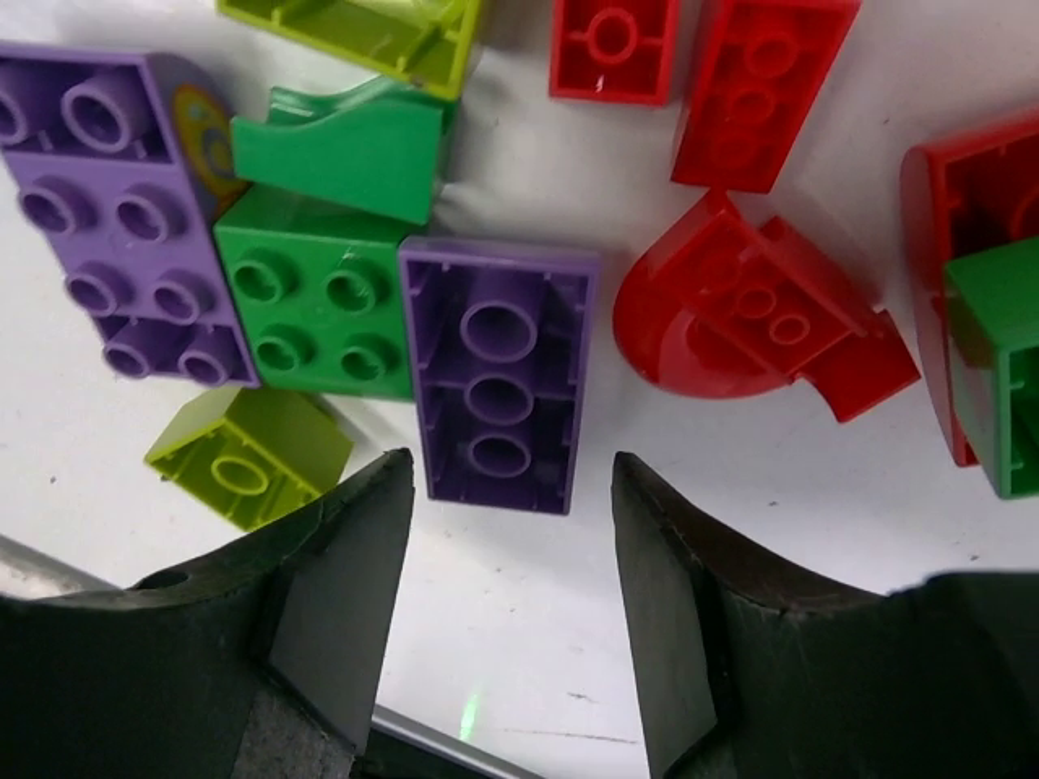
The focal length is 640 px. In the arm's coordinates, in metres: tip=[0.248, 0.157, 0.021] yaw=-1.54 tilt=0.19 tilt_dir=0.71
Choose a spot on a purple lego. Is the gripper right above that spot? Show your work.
Purple lego: at (499, 312)
Going straight down, the gripper lands at: (509, 465)
Offset right in the picture ≈ 0.000 m
Offset up in the picture ≈ 0.048 m
Picture right, in the arm's axes = (cos(yaw), sin(yaw)) = (cos(-1.54), sin(-1.54)) = (0.031, -1.000)
Picture up, in the arm's axes = (-sin(yaw), cos(yaw)) = (1.000, 0.031)
Move = offset right * picture right + offset up * picture up = 0.000 * (0.031, -1.000) + 0.048 * (1.000, 0.031) = (0.048, 0.001) m
Goal = tip + move = (0.248, 0.157) + (0.048, 0.001) = (0.296, 0.158) m
Distance to move = sqrt(0.048^2 + 0.001^2) = 0.048 m
Lined up (within 0.02 m)? 0.048 >= 0.02, so no
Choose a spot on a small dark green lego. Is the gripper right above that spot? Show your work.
Small dark green lego: at (366, 146)
Going straight down, the gripper lands at: (509, 465)
Offset right in the picture ≈ -0.019 m
Offset up in the picture ≈ 0.077 m
Picture right, in the arm's axes = (cos(yaw), sin(yaw)) = (cos(-1.54), sin(-1.54)) = (0.031, -1.000)
Picture up, in the arm's axes = (-sin(yaw), cos(yaw)) = (1.000, 0.031)
Move = offset right * picture right + offset up * picture up = -0.019 * (0.031, -1.000) + 0.077 * (1.000, 0.031) = (0.076, 0.021) m
Goal = tip + move = (0.248, 0.157) + (0.076, 0.021) = (0.324, 0.178) m
Distance to move = sqrt(0.076^2 + 0.021^2) = 0.079 m
Lined up (within 0.02 m)? 0.079 >= 0.02, so no
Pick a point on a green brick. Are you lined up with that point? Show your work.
Green brick: at (991, 284)
Going straight down, the gripper lands at: (509, 465)
Offset right in the picture ≈ 0.069 m
Offset up in the picture ≈ 0.068 m
Picture right, in the arm's axes = (cos(yaw), sin(yaw)) = (cos(-1.54), sin(-1.54)) = (0.031, -1.000)
Picture up, in the arm's axes = (-sin(yaw), cos(yaw)) = (1.000, 0.031)
Move = offset right * picture right + offset up * picture up = 0.069 * (0.031, -1.000) + 0.068 * (1.000, 0.031) = (0.070, -0.067) m
Goal = tip + move = (0.248, 0.157) + (0.070, -0.067) = (0.318, 0.090) m
Distance to move = sqrt(0.070^2 + (-0.067)^2) = 0.097 m
Lined up (within 0.02 m)? 0.097 >= 0.02, so no
